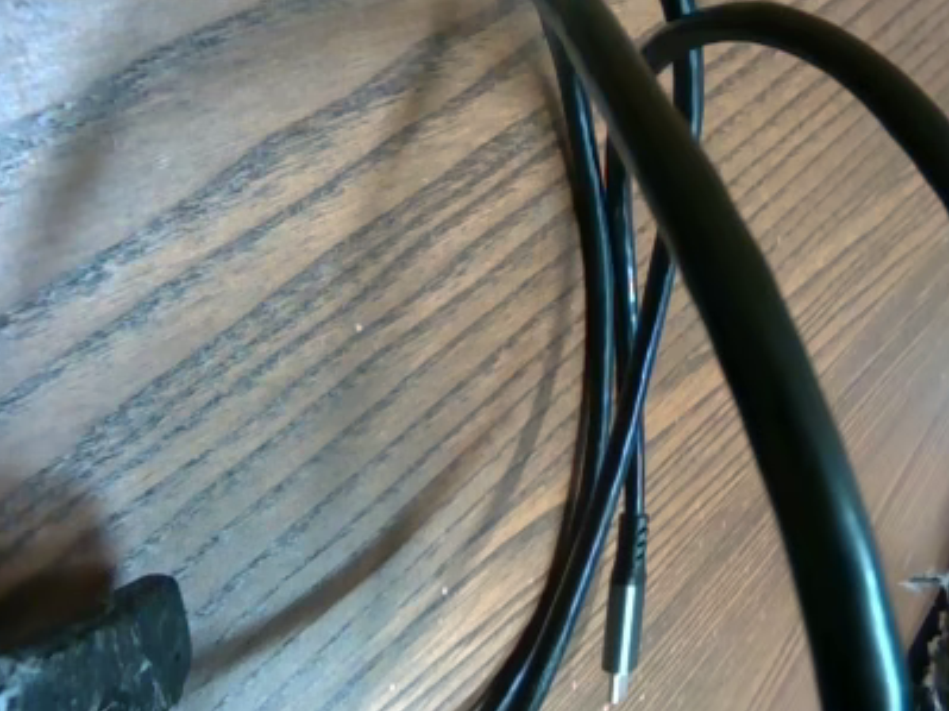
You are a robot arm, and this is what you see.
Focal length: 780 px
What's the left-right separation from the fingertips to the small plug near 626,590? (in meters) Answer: right: 0.013
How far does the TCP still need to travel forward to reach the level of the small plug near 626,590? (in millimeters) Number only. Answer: 67
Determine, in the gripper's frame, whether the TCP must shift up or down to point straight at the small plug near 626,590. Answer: down
